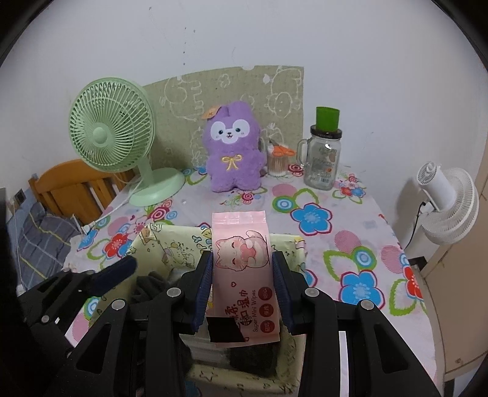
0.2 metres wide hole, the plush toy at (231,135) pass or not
Yes.

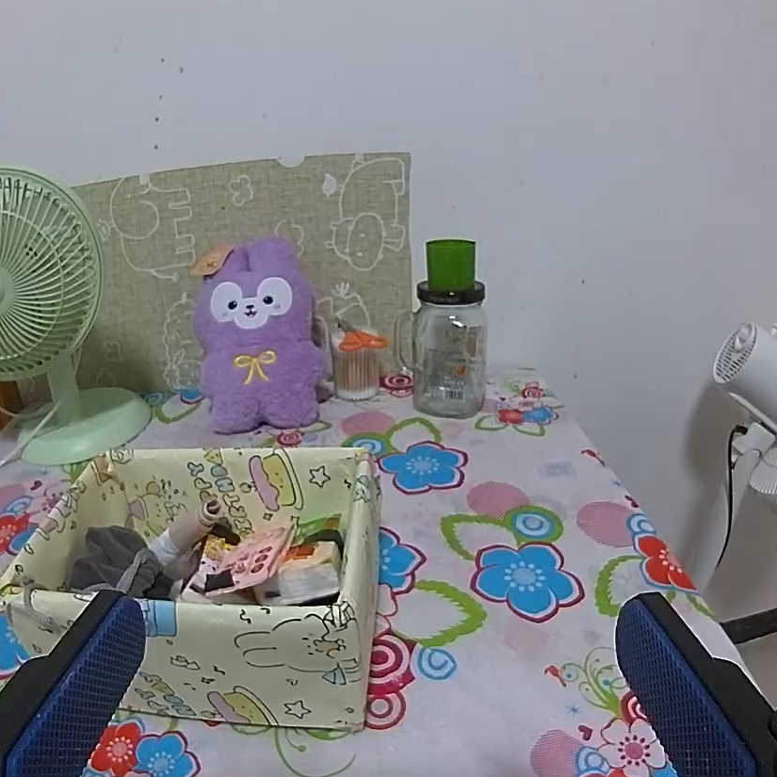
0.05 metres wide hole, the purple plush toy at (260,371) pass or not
No.

